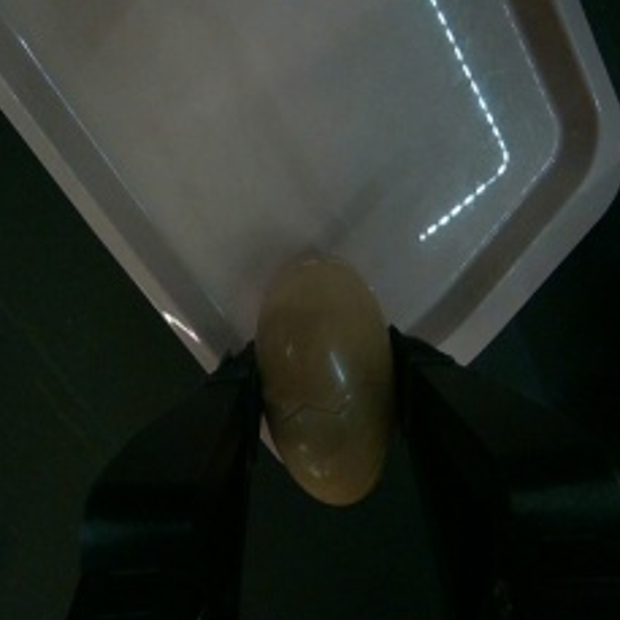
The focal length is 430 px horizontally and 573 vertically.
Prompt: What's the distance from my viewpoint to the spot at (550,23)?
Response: ~0.130 m

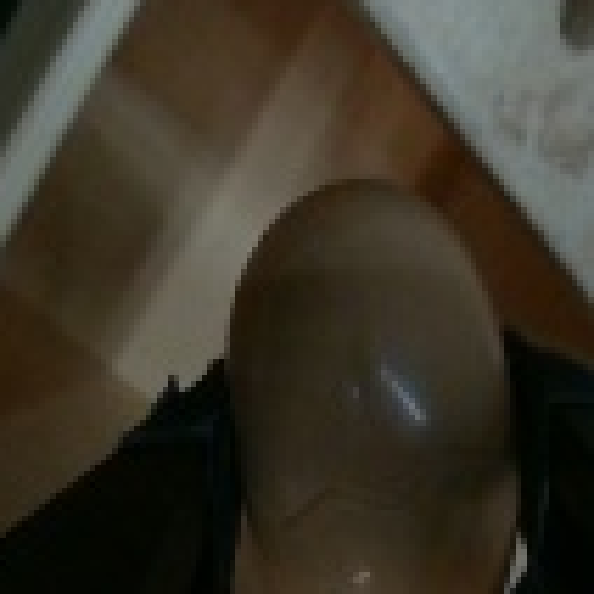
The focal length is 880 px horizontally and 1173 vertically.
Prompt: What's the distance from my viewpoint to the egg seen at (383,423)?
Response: ~0.102 m

